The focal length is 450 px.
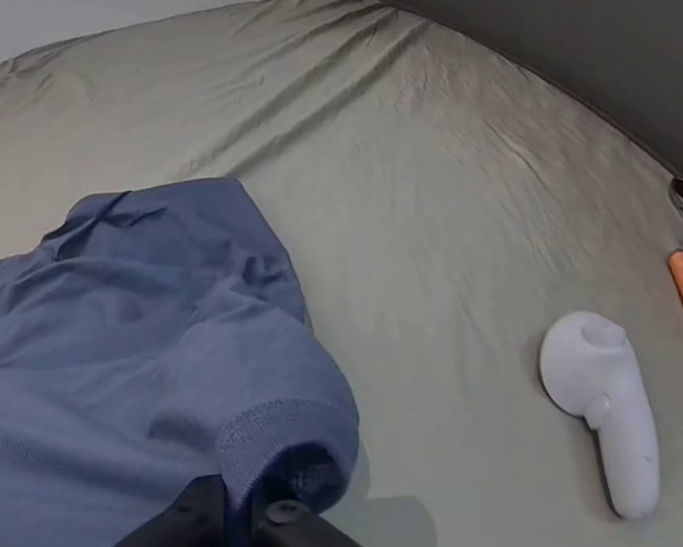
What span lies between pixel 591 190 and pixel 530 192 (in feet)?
0.266

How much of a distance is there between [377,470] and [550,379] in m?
0.123

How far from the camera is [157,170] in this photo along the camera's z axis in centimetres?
47.2

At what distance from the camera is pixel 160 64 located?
0.780 m

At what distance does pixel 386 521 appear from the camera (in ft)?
0.727

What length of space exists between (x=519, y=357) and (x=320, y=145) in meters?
0.322

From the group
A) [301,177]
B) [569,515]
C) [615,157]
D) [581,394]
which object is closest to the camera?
[569,515]

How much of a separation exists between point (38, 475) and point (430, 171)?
0.432 m

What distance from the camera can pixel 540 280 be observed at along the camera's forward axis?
0.352 metres

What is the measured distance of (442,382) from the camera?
0.286m

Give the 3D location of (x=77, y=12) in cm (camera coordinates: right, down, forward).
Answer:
(-72.1, -77.5, 100.2)

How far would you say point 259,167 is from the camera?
0.470 meters

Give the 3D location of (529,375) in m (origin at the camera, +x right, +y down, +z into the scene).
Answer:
(0.129, 0.067, 0.288)

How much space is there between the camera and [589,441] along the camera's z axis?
0.253 meters

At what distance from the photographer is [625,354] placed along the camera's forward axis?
256 mm

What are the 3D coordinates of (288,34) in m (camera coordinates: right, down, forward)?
(-0.094, -0.509, 0.873)

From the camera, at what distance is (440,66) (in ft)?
2.332

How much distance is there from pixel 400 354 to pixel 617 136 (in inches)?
18.59

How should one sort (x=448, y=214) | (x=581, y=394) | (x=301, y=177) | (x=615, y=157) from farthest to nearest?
(x=615, y=157) → (x=301, y=177) → (x=448, y=214) → (x=581, y=394)

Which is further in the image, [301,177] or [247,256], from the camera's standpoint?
[301,177]

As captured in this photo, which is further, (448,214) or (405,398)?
(448,214)

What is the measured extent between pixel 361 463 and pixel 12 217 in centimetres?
45.8

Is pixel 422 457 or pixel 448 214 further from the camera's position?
pixel 448 214
